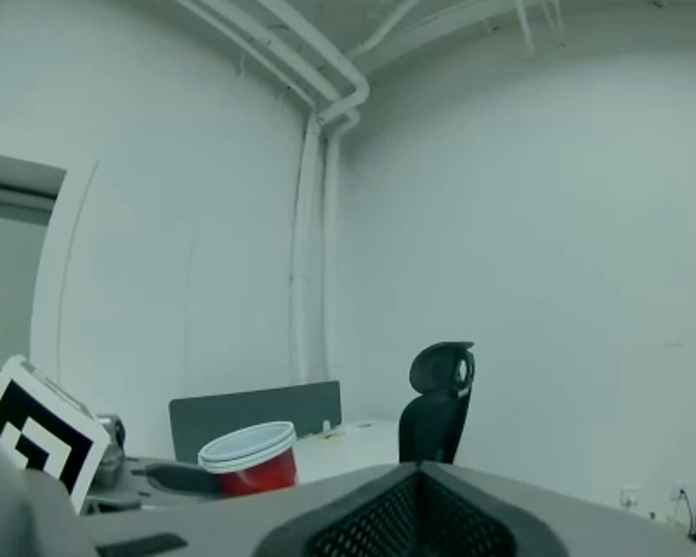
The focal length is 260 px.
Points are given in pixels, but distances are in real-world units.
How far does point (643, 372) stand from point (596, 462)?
0.449 meters

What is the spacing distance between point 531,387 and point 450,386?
20.59 inches

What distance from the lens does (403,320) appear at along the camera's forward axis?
1.347m

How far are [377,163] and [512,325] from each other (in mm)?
1342

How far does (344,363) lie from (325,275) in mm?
521

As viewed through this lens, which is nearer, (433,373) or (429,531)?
(429,531)

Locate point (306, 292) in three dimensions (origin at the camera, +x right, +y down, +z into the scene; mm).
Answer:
(-226, 72, 1464)

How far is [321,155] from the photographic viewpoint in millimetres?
1841

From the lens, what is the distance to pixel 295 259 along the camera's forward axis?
146.8cm

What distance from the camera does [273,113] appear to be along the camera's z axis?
1.599 m

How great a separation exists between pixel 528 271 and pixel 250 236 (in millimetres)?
1318

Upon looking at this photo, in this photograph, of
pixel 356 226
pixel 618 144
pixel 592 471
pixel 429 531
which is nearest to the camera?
pixel 429 531

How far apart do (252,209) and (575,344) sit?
64.57 inches

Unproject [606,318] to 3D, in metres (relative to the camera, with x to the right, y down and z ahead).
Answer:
(1.045, 0.111, 0.741)

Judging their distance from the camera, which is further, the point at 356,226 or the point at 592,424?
the point at 356,226

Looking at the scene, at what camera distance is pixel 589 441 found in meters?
0.645

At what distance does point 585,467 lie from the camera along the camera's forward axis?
61.5 cm

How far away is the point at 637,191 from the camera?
743mm

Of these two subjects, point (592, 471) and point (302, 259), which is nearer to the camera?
point (592, 471)

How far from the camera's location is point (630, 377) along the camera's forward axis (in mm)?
611

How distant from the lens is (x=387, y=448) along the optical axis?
33.38 inches

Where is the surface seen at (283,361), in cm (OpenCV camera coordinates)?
(-33.0, 40.0, 128.7)

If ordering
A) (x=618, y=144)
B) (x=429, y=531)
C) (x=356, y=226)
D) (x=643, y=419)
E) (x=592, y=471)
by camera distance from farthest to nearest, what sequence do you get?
(x=356, y=226) > (x=618, y=144) > (x=592, y=471) > (x=643, y=419) > (x=429, y=531)
